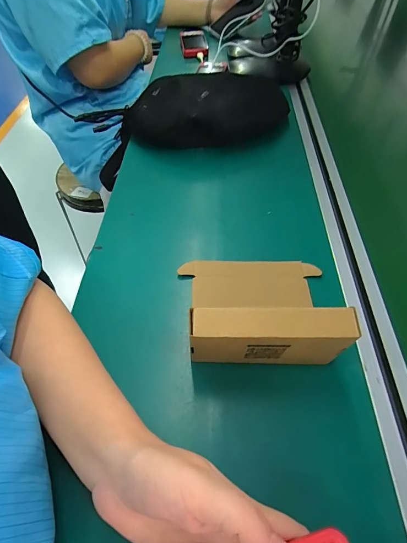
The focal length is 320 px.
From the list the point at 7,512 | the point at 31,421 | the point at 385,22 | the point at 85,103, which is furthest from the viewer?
the point at 385,22

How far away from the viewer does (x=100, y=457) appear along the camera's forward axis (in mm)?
198

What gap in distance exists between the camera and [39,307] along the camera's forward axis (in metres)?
0.290

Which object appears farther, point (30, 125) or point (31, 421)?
point (30, 125)

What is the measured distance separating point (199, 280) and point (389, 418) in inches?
8.66

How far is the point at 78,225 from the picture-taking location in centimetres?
99.0

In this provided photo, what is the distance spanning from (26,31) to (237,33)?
0.487 meters

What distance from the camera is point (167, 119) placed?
19.85 inches

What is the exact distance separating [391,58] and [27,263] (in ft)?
5.160

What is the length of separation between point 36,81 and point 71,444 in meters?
0.755

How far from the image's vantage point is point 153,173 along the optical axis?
0.510m

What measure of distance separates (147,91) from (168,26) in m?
0.504

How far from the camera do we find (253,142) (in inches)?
21.92

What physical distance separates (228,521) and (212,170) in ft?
1.556

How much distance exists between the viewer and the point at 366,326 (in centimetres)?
34.1

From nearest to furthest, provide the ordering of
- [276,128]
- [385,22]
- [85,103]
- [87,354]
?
[87,354] → [276,128] → [85,103] → [385,22]

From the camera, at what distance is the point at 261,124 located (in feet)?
1.725

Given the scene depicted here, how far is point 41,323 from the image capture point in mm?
276

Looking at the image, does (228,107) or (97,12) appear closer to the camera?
(228,107)

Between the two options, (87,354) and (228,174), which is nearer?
(87,354)

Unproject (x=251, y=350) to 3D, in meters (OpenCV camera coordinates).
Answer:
(0.040, 0.069, 0.280)

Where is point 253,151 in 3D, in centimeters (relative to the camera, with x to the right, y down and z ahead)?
(8.1, -19.9, 55.5)

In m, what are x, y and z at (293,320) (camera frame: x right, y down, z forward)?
(0.068, 0.038, 0.255)
